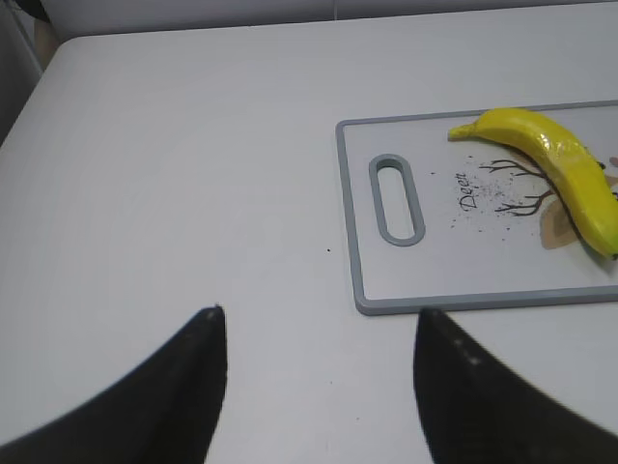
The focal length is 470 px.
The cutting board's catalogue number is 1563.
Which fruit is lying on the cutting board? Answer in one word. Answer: Banana
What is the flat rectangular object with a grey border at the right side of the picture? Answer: It is a cutting board with a handle slot.
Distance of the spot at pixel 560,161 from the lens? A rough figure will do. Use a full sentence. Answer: From the viewpoint of this photo, the spot at pixel 560,161 is 42 centimeters away.
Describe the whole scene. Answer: A cutting board with a grey rim and a handle slot rests on a plain white surface, with a yellow banana lying on it. The board has a dark branch-like design printed on it. Two dark, blurry gripper fingers reach in from the bottom of the picture.
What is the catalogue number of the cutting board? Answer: It is 1563.
